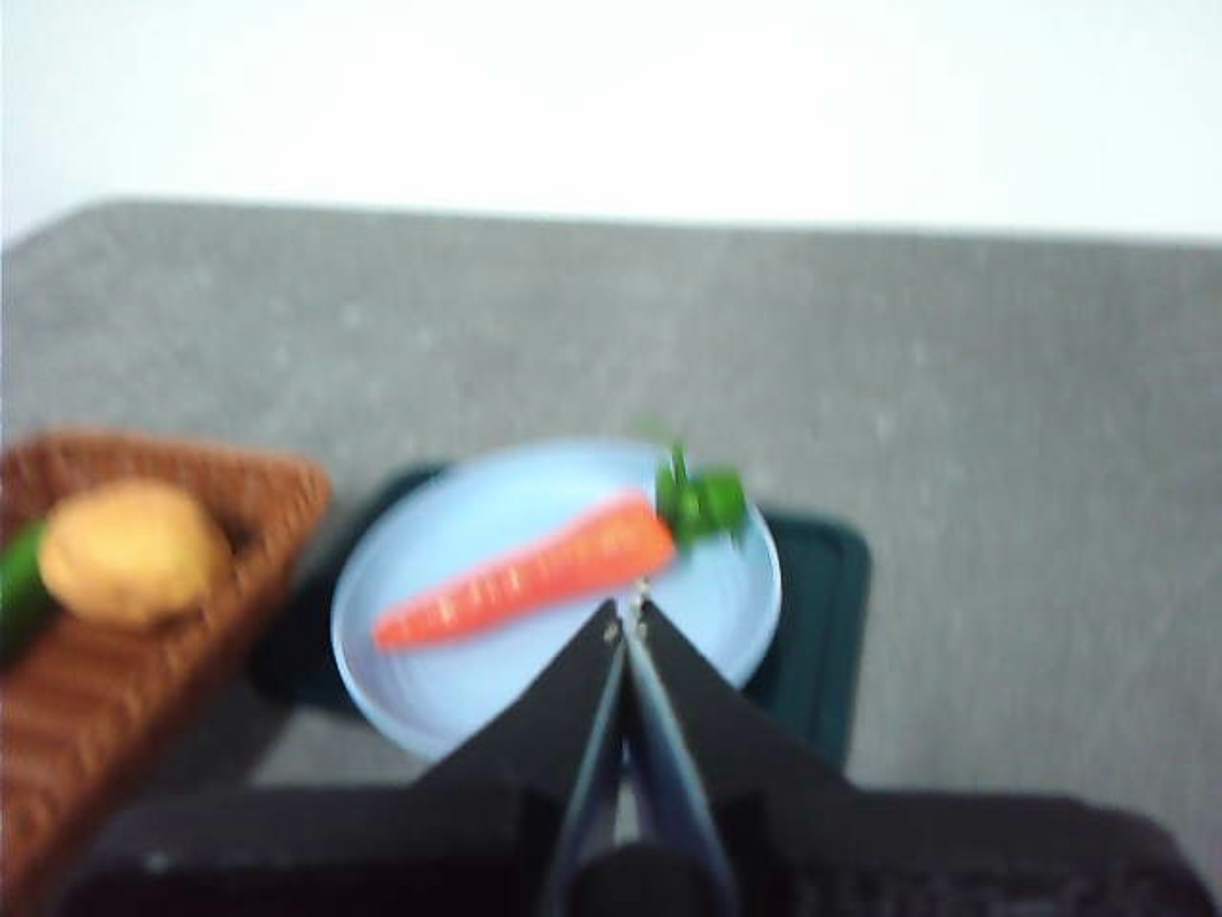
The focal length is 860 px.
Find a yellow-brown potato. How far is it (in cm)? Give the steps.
Location: (134, 553)
Opposite edges: (107, 485), (157, 621)
Apparent size = √((157 - 107)² + (621 - 485)²) = 145 px
Real size ≈ 6.8 cm
Distance from the camera = focal length × real size / apparent size = 860 × 6.8 / 145 = 40.3 cm
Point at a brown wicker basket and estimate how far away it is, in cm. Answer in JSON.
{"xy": [96, 696], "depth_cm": 37.4}
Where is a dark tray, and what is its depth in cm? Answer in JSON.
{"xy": [804, 682], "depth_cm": 36.3}
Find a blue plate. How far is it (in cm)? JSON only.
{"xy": [434, 696], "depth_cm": 36.4}
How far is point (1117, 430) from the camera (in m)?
0.48
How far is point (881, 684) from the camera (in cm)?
36.5
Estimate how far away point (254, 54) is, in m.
0.77
